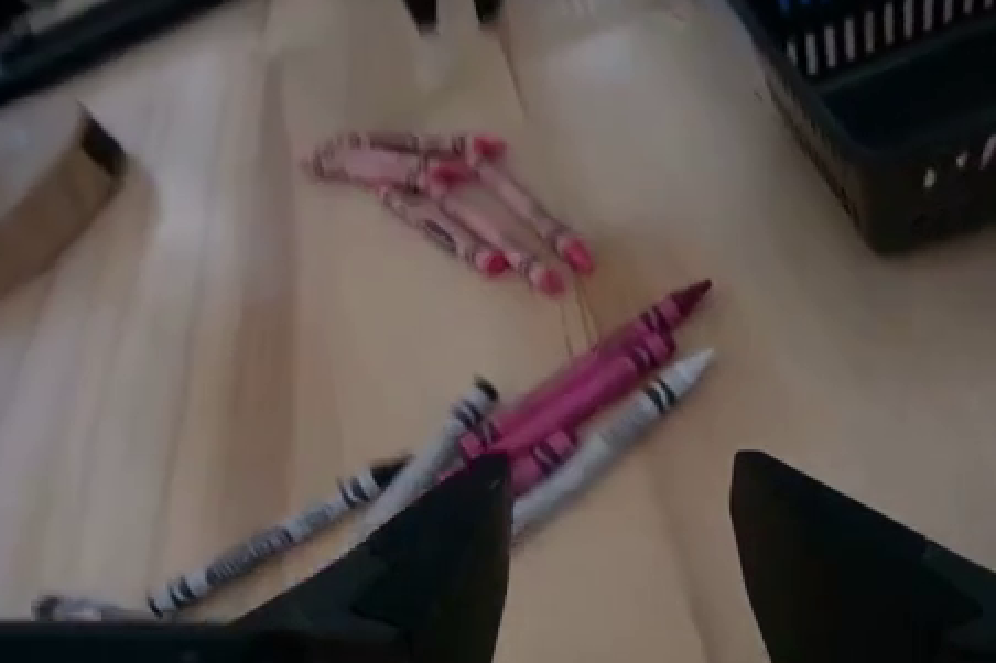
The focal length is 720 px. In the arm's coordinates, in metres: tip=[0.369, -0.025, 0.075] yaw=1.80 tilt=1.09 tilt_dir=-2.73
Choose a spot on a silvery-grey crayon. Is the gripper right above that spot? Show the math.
Silvery-grey crayon: at (615, 435)
Spot straight below the gripper: (718, 649)
Error right in the image ≈ -0.019 m
Error up in the image ≈ 0.057 m
Image right, in the arm's axes = (cos(yaw), sin(yaw)) = (cos(1.80), sin(1.80)) = (-0.227, 0.974)
Image up, in the arm's axes = (-sin(yaw), cos(yaw)) = (-0.974, -0.227)
Move = error right × image right + error up × image up = -0.019 × (-0.227, 0.974) + 0.057 × (-0.974, -0.227) = (-0.051, -0.031) m
Target = tip + move = (0.369, -0.025) + (-0.051, -0.031) = (0.318, -0.056) m
Distance to move = √((-0.051)² + (-0.031)²) = 0.060 m
Lined up (within 0.02 m)? 0.060 ≥ 0.02, so no
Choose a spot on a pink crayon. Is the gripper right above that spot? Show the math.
Pink crayon: at (659, 320)
Spot straight below the gripper: (718, 649)
Error right in the image ≈ -0.003 m
Error up in the image ≈ 0.093 m
Image right, in the arm's axes = (cos(yaw), sin(yaw)) = (cos(1.80), sin(1.80)) = (-0.227, 0.974)
Image up, in the arm's axes = (-sin(yaw), cos(yaw)) = (-0.974, -0.227)
Move = error right × image right + error up × image up = -0.003 × (-0.227, 0.974) + 0.093 × (-0.974, -0.227) = (-0.090, -0.024) m
Target = tip + move = (0.369, -0.025) + (-0.090, -0.024) = (0.279, -0.049) m
Distance to move = √((-0.090)² + (-0.024)²) = 0.093 m
Lined up (within 0.02 m)? 0.093 ≥ 0.02, so no
